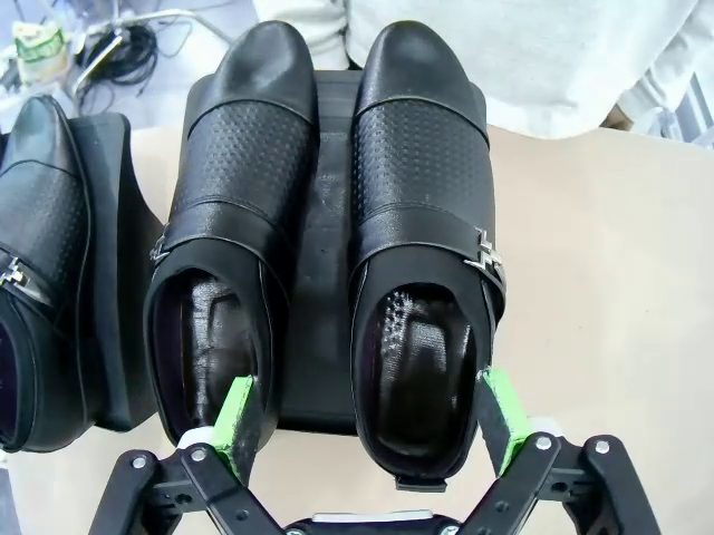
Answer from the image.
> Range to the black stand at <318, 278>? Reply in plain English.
Roughly 26.4 cm.
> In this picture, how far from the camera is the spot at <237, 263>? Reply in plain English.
The depth is 17.6 cm.
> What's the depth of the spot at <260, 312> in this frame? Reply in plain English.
It's roughly 17.8 cm from the lens.
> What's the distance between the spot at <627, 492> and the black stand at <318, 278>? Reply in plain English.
22.0 cm
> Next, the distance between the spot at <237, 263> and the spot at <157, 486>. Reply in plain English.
10.9 cm
